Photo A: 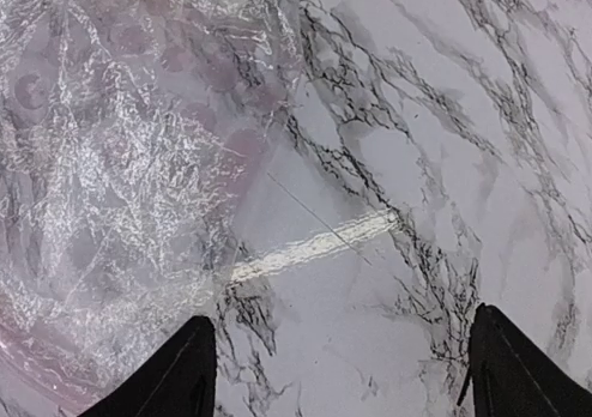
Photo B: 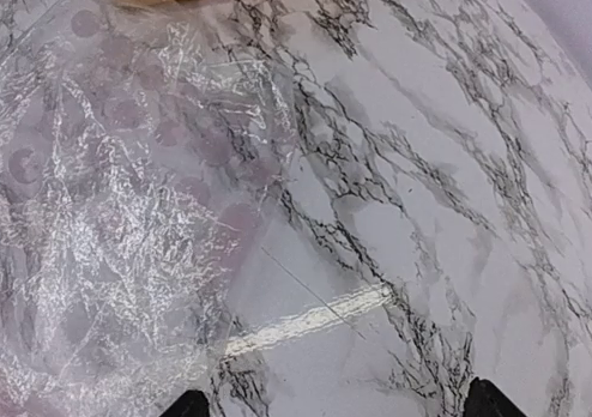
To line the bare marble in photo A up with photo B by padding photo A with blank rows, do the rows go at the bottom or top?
top
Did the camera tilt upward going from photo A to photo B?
yes
